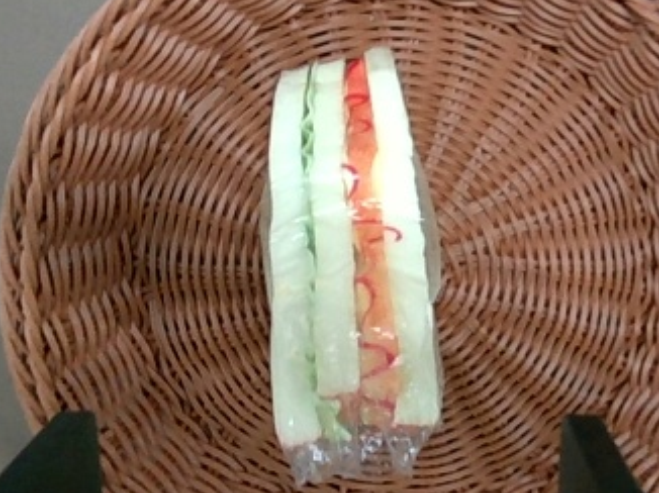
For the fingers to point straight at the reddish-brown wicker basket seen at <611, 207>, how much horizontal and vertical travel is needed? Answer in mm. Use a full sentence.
The horizontal and vertical correction to target the reddish-brown wicker basket seen at <611, 207> is 104 millimetres to the right and 12 millimetres up.

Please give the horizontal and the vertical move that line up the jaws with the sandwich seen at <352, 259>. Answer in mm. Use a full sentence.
For the TCP to aim directly at the sandwich seen at <352, 259>, the required in-plane correction is 0 millimetres to the right and 15 millimetres up.

